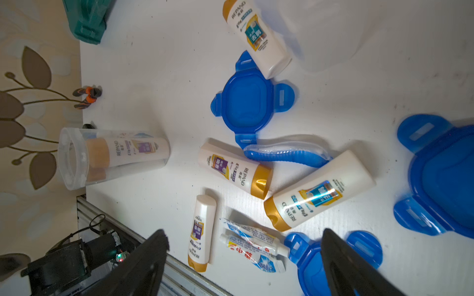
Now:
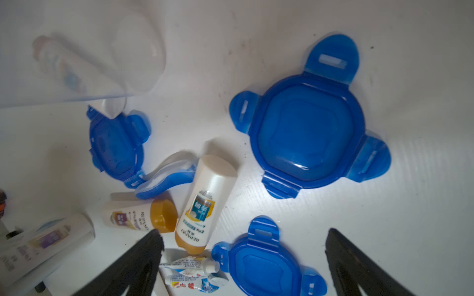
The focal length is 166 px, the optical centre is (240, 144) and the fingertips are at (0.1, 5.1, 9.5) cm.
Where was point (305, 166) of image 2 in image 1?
[470, 212]
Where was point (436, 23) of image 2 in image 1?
out of view
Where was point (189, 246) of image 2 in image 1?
[280, 220]
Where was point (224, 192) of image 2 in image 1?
[355, 191]
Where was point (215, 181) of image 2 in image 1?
[358, 178]
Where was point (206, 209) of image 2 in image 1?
[328, 197]
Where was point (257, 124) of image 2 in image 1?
[435, 151]
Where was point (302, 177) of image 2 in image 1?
[461, 221]
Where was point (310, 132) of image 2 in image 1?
out of view
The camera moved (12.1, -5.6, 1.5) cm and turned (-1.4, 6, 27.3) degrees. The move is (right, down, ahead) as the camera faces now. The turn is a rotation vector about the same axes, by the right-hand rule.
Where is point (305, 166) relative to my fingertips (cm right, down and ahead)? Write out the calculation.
Match in image 1: (470, 212)
Lens distortion: small
Corrected for the turn = (470, 212) rotated by (1.4, -6, -27.3) degrees = (429, 105)
Disparity in x = 429 - 305 = 124 px
Pixels from centre = 429 - 240 = 189 px
Depth = (focal length * move right - pixels from centre * move ahead) / disparity = (166 * 12.1 - 189 * 1.5) / 124 = (2008.6 - 283.5) / 124 = 1725.1 / 124 = 13.9 cm
Right of the camera ~ 5.4 cm
Down from the camera ~ 1.7 cm
From the fingertips = (right, down, depth) - fingertips = (5.4, 1.7, 13.9) - (0.1, 5.1, 9.5) = (5.3, -3.4, 4.4) cm
Between the fingers? no
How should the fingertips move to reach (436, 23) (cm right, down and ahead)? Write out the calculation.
Match in image 1: out of view, so can't triangulate
Depth by eye ~ 10.2 cm
Right of the camera ~ 12.1 cm
Down from the camera ~ -7.0 cm
From the fingertips = (right, down, depth) - fingertips = (12.1, -7.0, 10.2) - (0.1, 5.1, 9.5) = (12.0, -12.1, 0.7) cm
Between the fingers? no
